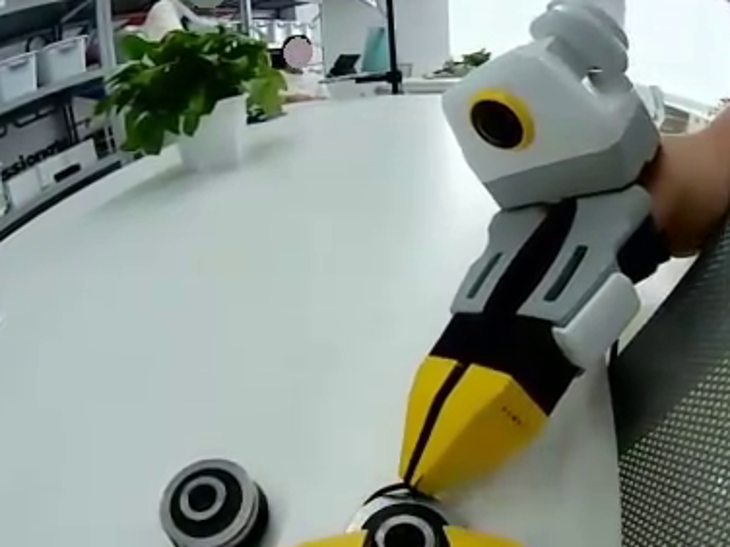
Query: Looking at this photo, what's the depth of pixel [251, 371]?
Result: 218 mm
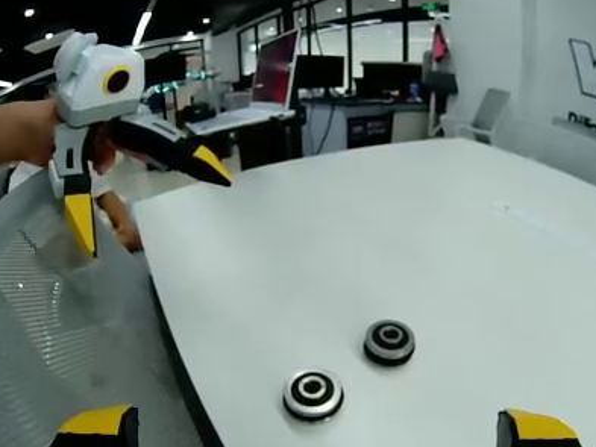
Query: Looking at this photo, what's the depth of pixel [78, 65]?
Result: 191 mm
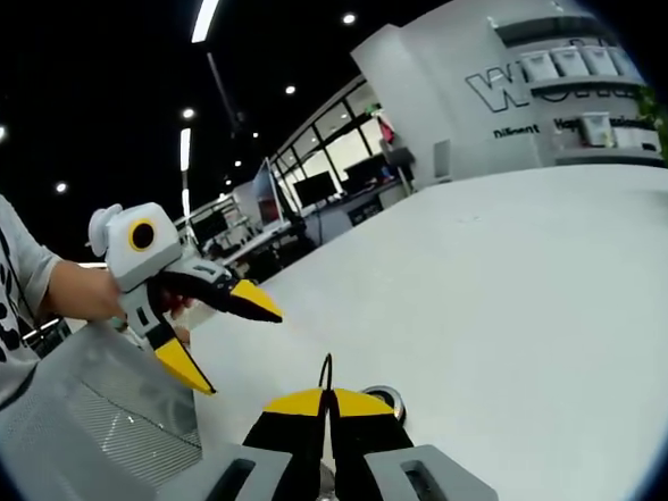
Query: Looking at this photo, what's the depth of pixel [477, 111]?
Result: 1492 mm
